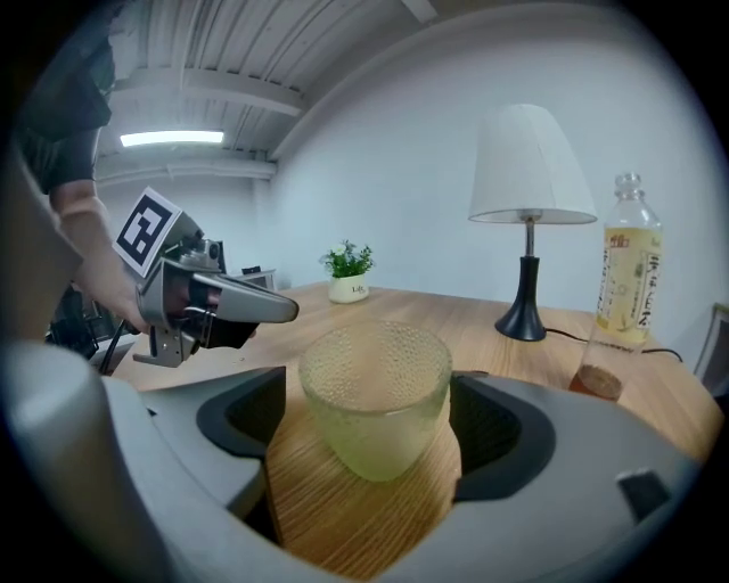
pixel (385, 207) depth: 1.24 metres
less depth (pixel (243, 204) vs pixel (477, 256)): pixel (477, 256)
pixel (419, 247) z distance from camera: 1.13 metres
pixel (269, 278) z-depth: 2.94 metres
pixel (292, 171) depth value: 2.05 metres
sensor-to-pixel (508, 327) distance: 0.24 metres
